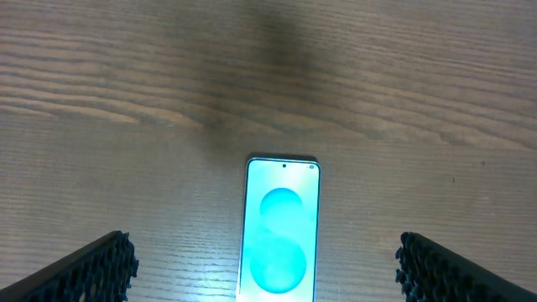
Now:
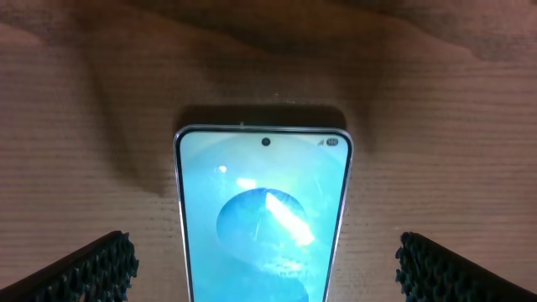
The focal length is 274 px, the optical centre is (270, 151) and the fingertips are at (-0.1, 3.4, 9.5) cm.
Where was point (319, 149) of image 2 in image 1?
[306, 170]
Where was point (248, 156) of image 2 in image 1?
[277, 172]
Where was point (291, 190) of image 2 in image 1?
[295, 189]
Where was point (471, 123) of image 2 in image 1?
[374, 165]
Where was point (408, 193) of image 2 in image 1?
[352, 200]
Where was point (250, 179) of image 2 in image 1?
[277, 183]
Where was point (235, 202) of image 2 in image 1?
[270, 194]
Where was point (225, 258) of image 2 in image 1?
[262, 226]
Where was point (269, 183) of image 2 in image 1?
[285, 185]
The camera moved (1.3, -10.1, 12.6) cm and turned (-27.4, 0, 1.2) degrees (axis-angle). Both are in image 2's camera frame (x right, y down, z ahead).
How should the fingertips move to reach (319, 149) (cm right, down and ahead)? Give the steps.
Same point in image 1: (306, 170)
Lens distortion: small
Corrected for the turn = (306, 170) rotated by (27.4, 0, -1.2) degrees = (308, 31)
Parallax in y = 31 - 149 = -118 px
Pixels from centre = 31 - 151 = -120 px
Depth = (focal length * move down - pixels from centre * move ahead) / parallax = (274 * (-10.1) - (-120) * 12.6) / (-118) = (-2767.4 - (-1512)) / (-118) = -1255.4 / (-118) = 10.6 cm
Right of the camera = (x - centre x) * depth / focal length = (319 - 270) * 10.6 / 274 = 1.9 cm
Down from the camera = (y - centre y) * depth / focal length = (149 - 151) * 10.6 / 274 = -0.1 cm
Offset = (right, down, depth) - fingertips = (1.9, -0.1, 10.6) - (-0.1, 3.4, 9.5) = (2.0, -3.5, 1.1) cm
Between the fingers? no
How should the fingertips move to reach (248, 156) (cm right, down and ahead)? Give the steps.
Same point in image 1: (277, 172)
Lens distortion: small
Corrected for the turn = (277, 172) rotated by (27.4, 0, -1.2) degrees = (277, 34)
Parallax in y = 34 - 156 = -122 px
Pixels from centre = 34 - 151 = -117 px
Depth = (focal length * move down - pixels from centre * move ahead) / parallax = (274 * (-10.1) - (-117) * 12.6) / (-122) = (-2767.4 - (-1474.2)) / (-122) = -1293.2 / (-122) = 10.6 cm
Right of the camera = (x - centre x) * depth / focal length = (248 - 270) * 10.6 / 274 = -0.9 cm
Down from the camera = (y - centre y) * depth / focal length = (156 - 151) * 10.6 / 274 = 0.2 cm
Offset = (right, down, depth) - fingertips = (-0.9, 0.2, 10.6) - (-0.1, 3.4, 9.5) = (-0.8, -3.2, 1.1) cm
Between the fingers? no
